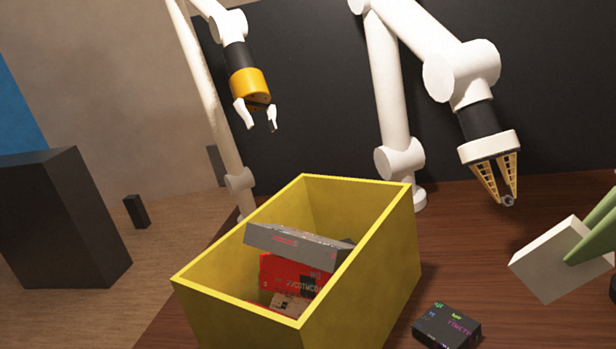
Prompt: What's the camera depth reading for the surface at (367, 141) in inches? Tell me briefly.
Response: Looks like 45.7 inches.

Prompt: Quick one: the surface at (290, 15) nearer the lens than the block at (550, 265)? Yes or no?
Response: no

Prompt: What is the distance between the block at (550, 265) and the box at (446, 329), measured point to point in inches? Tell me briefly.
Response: Estimated: 14.4 inches.

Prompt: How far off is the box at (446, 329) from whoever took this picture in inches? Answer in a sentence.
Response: I'd estimate 25.8 inches.

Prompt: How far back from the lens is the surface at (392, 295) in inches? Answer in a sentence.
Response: I'd estimate 27.8 inches.

